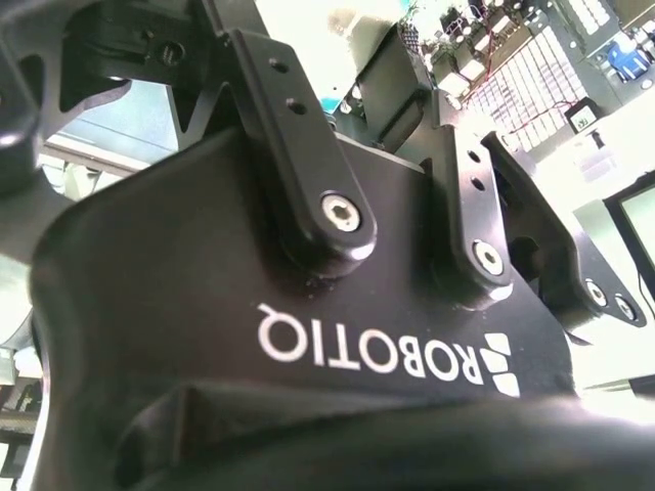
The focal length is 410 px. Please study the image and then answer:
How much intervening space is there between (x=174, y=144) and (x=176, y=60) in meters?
0.156

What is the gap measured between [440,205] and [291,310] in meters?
0.051

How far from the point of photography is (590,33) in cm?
25.2

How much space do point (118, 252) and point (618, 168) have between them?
1.197ft

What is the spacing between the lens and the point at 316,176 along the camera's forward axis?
0.084 metres

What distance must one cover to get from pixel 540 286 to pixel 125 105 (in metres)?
0.268

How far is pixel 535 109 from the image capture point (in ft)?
0.947

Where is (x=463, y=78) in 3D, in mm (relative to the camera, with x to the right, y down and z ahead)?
(119, -142, 346)

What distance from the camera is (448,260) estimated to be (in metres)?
0.092

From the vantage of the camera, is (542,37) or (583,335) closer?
(583,335)

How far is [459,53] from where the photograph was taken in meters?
0.340

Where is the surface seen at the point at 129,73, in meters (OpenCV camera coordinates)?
(-0.063, -0.055, 0.130)

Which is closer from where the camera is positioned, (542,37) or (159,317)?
(159,317)

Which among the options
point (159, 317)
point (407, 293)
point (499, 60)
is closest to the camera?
point (159, 317)

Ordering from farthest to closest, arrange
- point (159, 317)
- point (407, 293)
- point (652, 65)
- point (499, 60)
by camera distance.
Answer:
1. point (499, 60)
2. point (652, 65)
3. point (407, 293)
4. point (159, 317)

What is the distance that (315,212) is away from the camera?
0.078 meters

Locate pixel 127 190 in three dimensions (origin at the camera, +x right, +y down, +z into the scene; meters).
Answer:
(-0.038, -0.010, 0.077)

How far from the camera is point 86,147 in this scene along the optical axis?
0.772 feet

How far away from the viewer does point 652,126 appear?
0.240 metres

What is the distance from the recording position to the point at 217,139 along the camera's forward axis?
0.306 feet

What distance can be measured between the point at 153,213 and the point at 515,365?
84mm

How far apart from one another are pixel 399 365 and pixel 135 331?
48 mm
